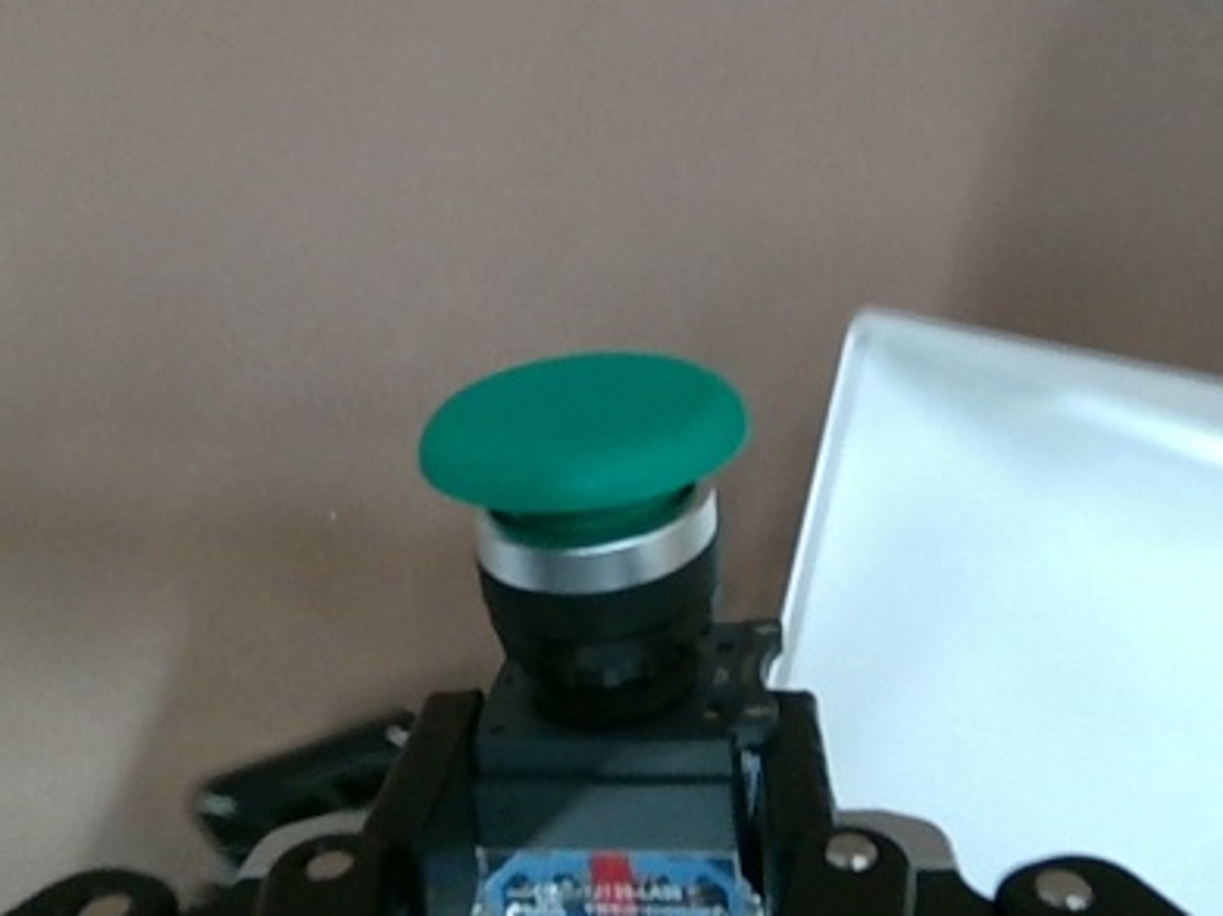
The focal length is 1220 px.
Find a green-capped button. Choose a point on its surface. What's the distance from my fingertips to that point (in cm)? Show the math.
Where the fingertips would meet: pixel (619, 754), depth ≈ 16.4 cm
Green-capped button: pixel (598, 436), depth ≈ 13.8 cm
Forward = object depth − fingertip depth = 13.8 − 16.4 = -2.6 cm
Right of the fingertips ≈ -0.1 cm
Down from the fingertips ≈ -4.6 cm
Total distance = √(forward² + right² + down²) = √((-2.6)² + (-0.1)² + (-4.6)²) = 5.3 cm
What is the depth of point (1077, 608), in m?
0.263
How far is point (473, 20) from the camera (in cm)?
32.8
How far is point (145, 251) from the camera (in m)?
0.357
